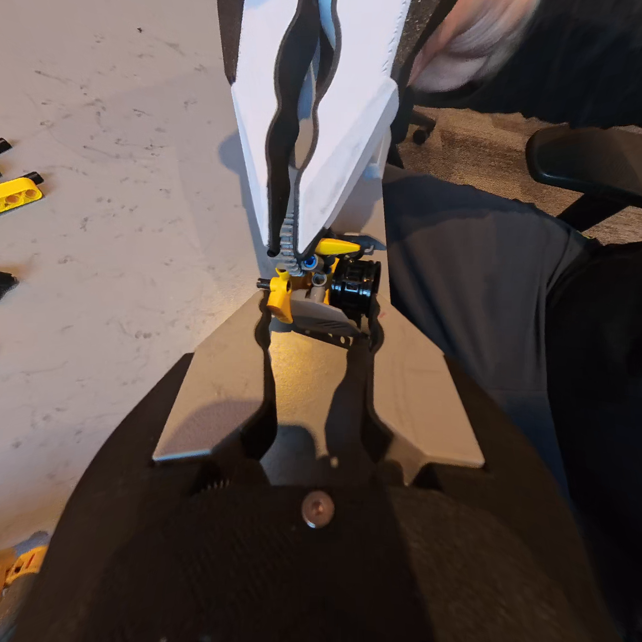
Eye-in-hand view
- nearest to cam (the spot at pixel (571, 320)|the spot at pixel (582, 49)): The spot at pixel (582, 49)
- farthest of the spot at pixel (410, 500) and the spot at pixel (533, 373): The spot at pixel (533, 373)
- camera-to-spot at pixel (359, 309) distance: 0.135 m
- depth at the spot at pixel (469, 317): 0.288 m
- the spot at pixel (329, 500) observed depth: 0.051 m
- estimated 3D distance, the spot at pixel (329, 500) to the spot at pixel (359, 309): 0.094 m
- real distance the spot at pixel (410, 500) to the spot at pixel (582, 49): 0.278 m
